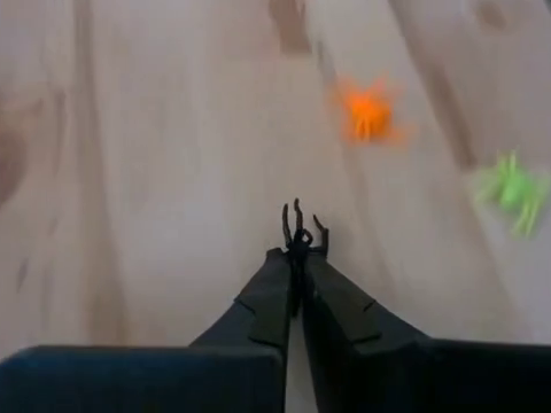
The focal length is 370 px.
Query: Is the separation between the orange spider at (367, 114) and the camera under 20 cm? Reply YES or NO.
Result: YES.
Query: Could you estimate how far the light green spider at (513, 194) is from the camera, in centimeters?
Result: 13.0 cm.
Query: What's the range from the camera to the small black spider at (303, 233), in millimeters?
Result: 108 mm.
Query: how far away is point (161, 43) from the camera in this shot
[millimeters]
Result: 120 mm.
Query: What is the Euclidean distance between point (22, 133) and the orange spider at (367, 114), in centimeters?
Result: 10.4 cm.
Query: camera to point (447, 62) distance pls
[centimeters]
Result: 14.4 cm.
